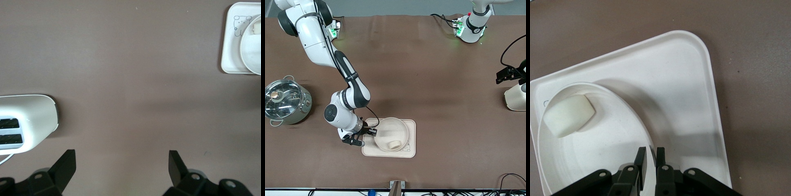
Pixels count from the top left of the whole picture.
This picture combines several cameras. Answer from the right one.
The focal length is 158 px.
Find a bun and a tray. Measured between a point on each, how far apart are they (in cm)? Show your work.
Bun: at (568, 115), depth ≈ 18.9 cm
Tray: at (685, 81), depth ≈ 16.8 cm
Difference across the image ≈ 14.2 cm
Depth difference = 18.9 − 16.8 = 2.1 cm
Straight-line distance = √(difference across the image² + depth difference²) = √(14.2² + 2.1²) = 14.4 cm
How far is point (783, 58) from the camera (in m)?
0.14
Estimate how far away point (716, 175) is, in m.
0.16
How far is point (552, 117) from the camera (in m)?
0.19
